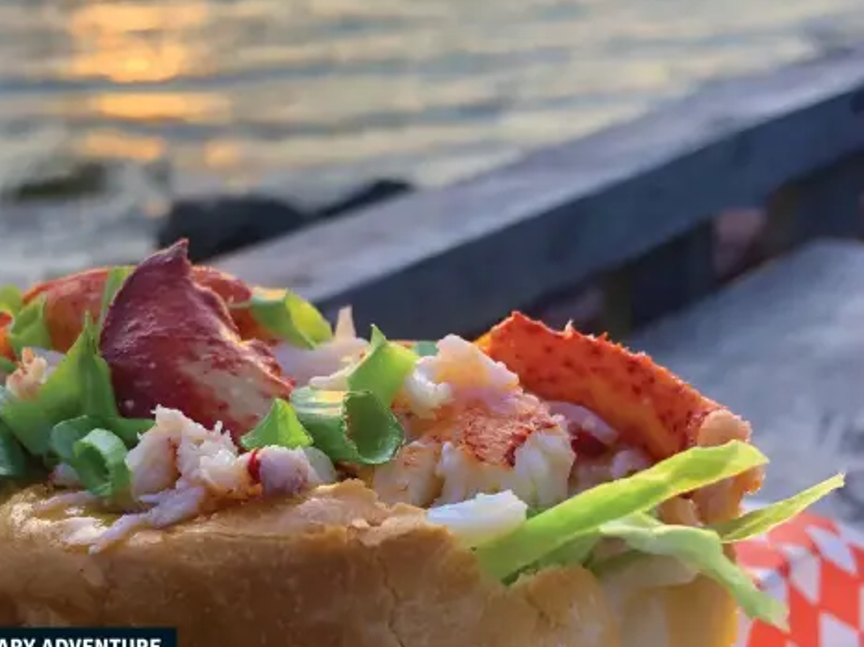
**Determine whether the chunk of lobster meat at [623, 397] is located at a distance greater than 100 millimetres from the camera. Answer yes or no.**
Yes.

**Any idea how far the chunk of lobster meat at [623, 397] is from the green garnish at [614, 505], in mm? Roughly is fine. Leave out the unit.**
31

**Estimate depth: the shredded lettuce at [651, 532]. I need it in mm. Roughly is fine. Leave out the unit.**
285

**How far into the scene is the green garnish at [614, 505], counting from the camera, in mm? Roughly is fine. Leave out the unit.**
285

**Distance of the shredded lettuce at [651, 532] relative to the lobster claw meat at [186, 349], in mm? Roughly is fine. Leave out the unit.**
73

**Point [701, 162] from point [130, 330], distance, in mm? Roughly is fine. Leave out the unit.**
180

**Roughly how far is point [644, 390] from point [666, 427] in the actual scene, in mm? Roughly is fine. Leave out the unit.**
7

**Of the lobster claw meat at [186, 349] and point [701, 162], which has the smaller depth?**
lobster claw meat at [186, 349]

